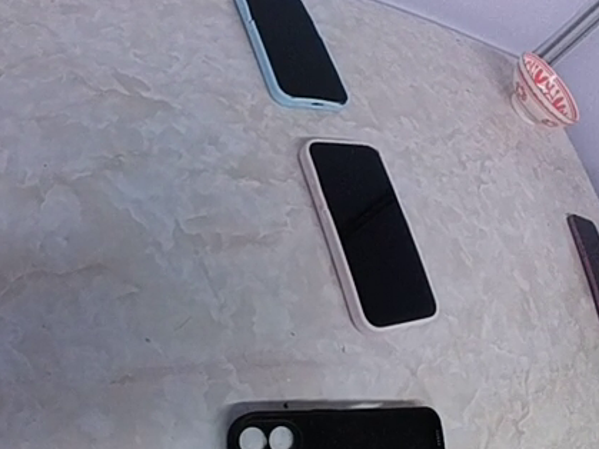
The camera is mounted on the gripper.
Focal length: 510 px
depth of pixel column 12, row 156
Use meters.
0.264 m
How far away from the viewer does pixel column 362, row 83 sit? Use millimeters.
473 mm
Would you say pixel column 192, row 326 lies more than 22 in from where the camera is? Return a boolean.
False
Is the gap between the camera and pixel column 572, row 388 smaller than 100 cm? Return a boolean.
True
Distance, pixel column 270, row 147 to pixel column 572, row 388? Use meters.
0.363 m
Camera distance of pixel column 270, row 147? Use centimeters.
36.9 cm
